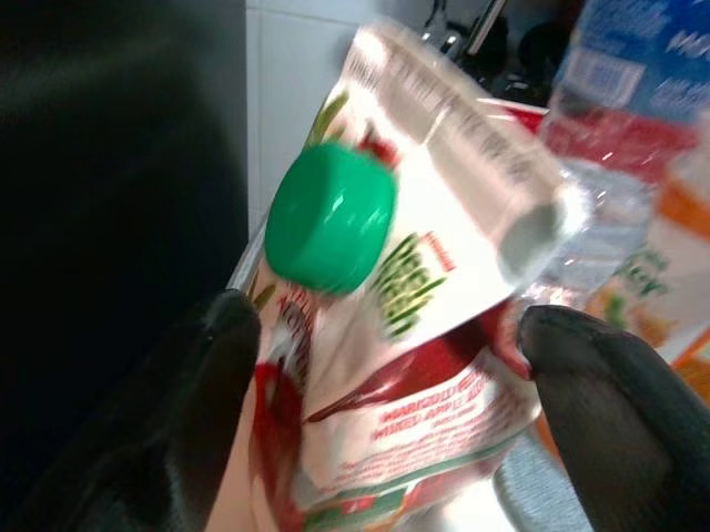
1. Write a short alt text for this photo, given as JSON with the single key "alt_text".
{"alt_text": "A printed pouch with a green cap between two dark gripper fingers, with bottles in the background to the right."}
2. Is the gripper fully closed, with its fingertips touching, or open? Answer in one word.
Open
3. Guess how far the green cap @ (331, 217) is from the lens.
The z-distance from the camera to the green cap @ (331, 217) is 88 millimetres.
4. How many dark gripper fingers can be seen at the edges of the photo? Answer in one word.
Two
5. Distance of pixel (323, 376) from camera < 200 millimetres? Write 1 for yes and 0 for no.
1
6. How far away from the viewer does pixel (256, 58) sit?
The distance between the lens and pixel (256, 58) is 534 millimetres.
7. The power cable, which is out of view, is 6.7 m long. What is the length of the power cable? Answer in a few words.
6.7 m
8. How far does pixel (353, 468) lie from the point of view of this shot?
Seen from the camera, pixel (353, 468) lies at a depth of 95 millimetres.
